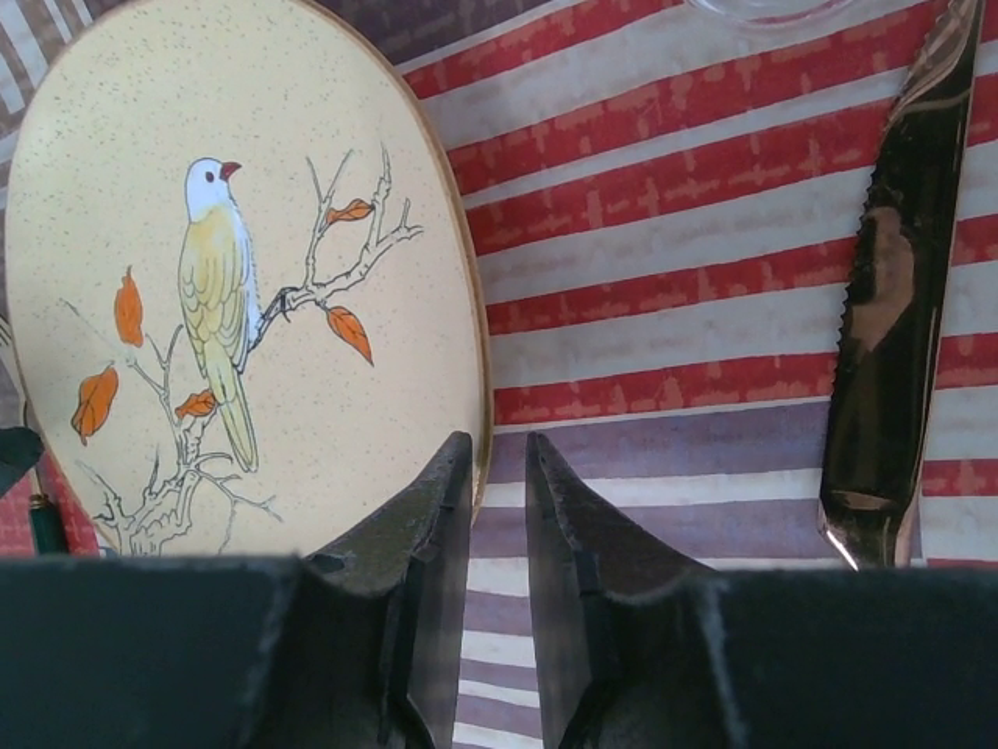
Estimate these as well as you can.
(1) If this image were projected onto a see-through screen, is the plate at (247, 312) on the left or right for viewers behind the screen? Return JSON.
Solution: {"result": "right"}
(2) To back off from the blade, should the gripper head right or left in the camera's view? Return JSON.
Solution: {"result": "left"}
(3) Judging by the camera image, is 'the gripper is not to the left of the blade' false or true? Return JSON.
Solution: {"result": "false"}
